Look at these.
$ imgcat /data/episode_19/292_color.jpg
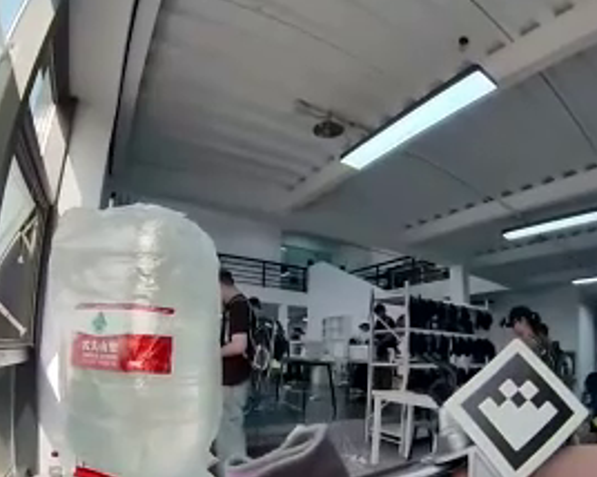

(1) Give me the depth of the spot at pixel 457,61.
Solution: Depth: 6.8 feet.
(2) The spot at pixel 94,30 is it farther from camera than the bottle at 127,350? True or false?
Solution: true
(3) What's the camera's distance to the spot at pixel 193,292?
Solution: 1.6 feet.
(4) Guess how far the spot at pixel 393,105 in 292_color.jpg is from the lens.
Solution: That's 8.3 feet.
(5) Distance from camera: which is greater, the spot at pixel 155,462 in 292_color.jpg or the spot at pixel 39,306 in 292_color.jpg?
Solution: That would be the spot at pixel 39,306 in 292_color.jpg.
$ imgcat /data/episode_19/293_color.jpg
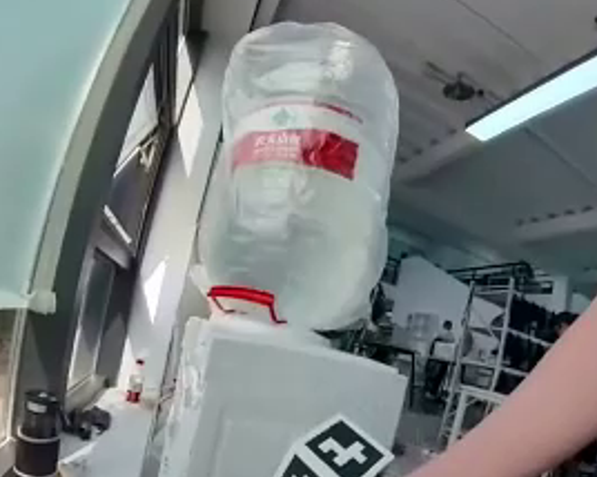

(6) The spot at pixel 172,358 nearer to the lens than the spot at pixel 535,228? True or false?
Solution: true
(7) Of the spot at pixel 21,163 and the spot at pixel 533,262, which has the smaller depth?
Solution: The spot at pixel 21,163 is the nearer one.
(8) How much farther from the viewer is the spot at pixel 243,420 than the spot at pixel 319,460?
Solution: 0.3 feet behind.
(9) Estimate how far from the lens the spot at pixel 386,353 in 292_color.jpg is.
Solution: Roughly 12.8 feet.
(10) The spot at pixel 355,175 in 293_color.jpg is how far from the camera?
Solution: It's about 1.5 feet away.
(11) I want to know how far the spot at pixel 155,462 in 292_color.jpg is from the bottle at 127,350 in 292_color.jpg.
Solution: About 0.6 feet apart.
